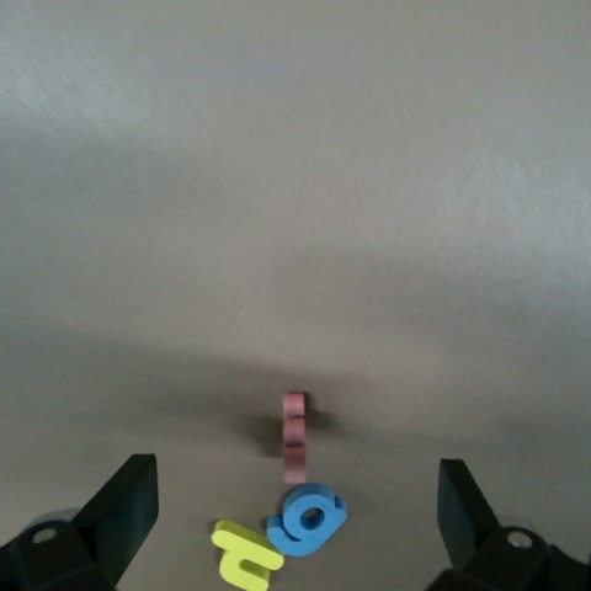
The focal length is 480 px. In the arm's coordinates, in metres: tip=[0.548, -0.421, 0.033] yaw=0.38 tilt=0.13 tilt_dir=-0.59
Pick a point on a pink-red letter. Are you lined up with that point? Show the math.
Pink-red letter: at (294, 434)
Where the gripper would land: (298, 451)
Offset right in the image ≈ -0.001 m
Offset up in the image ≈ 0.006 m
Image right, in the arm's axes = (cos(yaw), sin(yaw)) = (cos(0.38), sin(0.38)) = (0.929, 0.371)
Image up, in the arm's axes = (-sin(yaw), cos(yaw)) = (-0.371, 0.929)
Move = offset right × image right + offset up × image up = -0.001 × (0.929, 0.371) + 0.006 × (-0.371, 0.929) = (-0.003, 0.005) m
Target = tip + move = (0.548, -0.421) + (-0.003, 0.005) = (0.545, -0.416) m
Distance to move = √((-0.003)² + 0.005²) = 0.006 m
Lined up (within 0.02 m)? 0.006 < 0.02, so yes
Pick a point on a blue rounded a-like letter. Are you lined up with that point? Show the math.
Blue rounded a-like letter: at (305, 518)
Where the gripper would land: (298, 451)
Offset right in the image ≈ 0.002 m
Offset up in the image ≈ -0.043 m
Image right, in the arm's axes = (cos(yaw), sin(yaw)) = (cos(0.38), sin(0.38)) = (0.929, 0.371)
Image up, in the arm's axes = (-sin(yaw), cos(yaw)) = (-0.371, 0.929)
Move = offset right × image right + offset up × image up = 0.002 × (0.929, 0.371) + (-0.043) × (-0.371, 0.929) = (0.018, -0.039) m
Target = tip + move = (0.548, -0.421) + (0.018, -0.039) = (0.566, -0.460) m
Distance to move = √(0.018² + (-0.039)²) = 0.043 m
Lined up (within 0.02 m)? 0.043 ≥ 0.02, so no
